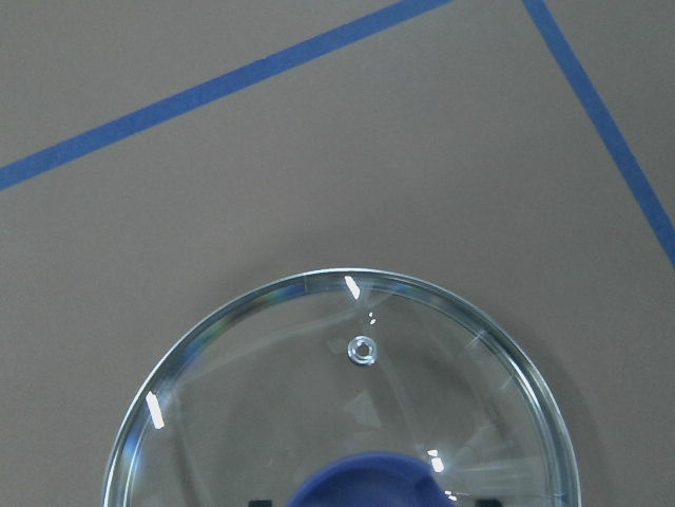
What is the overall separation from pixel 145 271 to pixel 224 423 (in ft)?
0.245

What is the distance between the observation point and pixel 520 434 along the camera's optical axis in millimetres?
209

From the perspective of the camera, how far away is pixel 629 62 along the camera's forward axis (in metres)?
0.244

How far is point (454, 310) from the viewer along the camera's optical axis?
20.8 cm

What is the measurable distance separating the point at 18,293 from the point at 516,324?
0.730 feet

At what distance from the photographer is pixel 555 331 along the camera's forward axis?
8.81 inches

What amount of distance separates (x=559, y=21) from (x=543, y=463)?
210mm

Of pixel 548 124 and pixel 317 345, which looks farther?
pixel 548 124

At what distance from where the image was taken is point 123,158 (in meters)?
0.224

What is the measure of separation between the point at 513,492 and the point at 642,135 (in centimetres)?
17.9

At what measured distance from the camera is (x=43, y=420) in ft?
0.682

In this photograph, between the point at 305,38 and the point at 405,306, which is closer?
the point at 405,306

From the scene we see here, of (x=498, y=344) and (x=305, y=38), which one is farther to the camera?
(x=305, y=38)

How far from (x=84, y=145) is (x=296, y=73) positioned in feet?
0.340

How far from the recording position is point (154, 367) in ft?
0.701

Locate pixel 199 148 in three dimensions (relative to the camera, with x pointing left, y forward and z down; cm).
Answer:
(6.4, 22.7, -5.0)

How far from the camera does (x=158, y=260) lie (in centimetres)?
21.9

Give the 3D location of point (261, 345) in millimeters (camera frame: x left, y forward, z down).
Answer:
(33, 212, 39)

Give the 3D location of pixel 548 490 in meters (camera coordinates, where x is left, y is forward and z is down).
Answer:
(-0.088, 0.204, 0.098)

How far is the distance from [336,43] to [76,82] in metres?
0.124

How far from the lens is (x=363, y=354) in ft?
0.701
